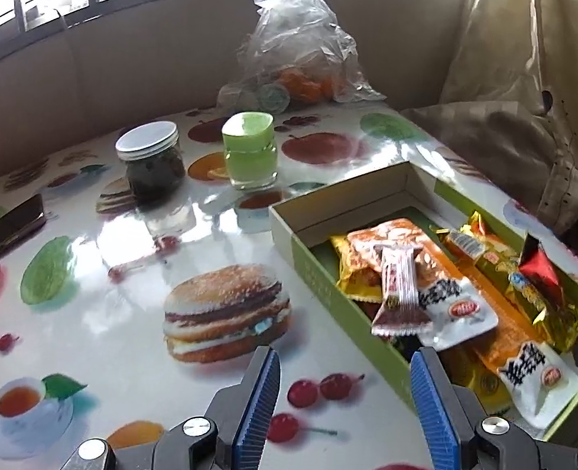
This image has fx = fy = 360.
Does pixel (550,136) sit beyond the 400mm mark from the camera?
Yes
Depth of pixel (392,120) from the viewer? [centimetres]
About 47.5cm
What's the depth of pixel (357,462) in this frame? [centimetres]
About 16.6cm
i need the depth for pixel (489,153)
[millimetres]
About 580mm
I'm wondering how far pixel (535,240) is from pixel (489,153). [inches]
About 17.7in
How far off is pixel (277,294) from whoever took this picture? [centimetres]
About 26.1cm
